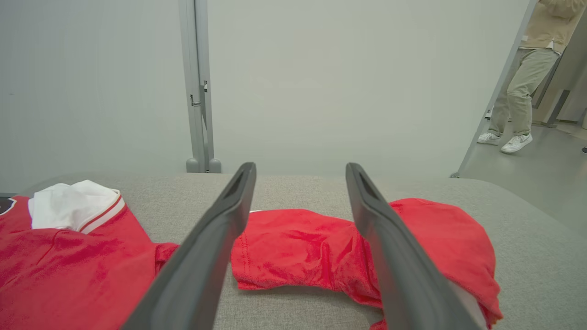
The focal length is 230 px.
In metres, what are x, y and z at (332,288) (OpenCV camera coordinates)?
(0.038, 0.127, 0.211)

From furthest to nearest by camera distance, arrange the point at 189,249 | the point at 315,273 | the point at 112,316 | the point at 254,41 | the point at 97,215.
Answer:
1. the point at 254,41
2. the point at 97,215
3. the point at 315,273
4. the point at 112,316
5. the point at 189,249

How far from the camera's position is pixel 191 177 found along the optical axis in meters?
0.407

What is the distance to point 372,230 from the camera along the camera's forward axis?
0.247 feet

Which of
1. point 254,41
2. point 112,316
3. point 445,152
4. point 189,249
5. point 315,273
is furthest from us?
point 445,152

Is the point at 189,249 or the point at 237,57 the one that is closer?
the point at 189,249

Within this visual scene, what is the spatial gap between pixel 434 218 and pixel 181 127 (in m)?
0.649

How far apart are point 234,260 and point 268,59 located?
52.9cm

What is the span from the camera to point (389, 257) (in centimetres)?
6.4

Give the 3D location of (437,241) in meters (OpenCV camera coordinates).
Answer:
(0.107, 0.063, 0.161)

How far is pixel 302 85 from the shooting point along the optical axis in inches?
25.22

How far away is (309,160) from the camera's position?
0.744 metres

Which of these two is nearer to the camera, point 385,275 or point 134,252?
point 385,275

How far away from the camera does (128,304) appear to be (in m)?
0.163

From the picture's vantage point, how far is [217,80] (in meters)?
0.611

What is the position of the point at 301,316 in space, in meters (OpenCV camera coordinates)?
(0.008, 0.149, 0.203)

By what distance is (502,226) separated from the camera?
1.204 feet

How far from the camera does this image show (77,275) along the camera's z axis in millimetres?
189

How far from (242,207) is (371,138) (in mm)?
712

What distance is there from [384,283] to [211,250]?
53 mm

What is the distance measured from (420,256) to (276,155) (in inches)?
26.41

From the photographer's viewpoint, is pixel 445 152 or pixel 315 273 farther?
pixel 445 152

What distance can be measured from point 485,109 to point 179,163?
101.4cm
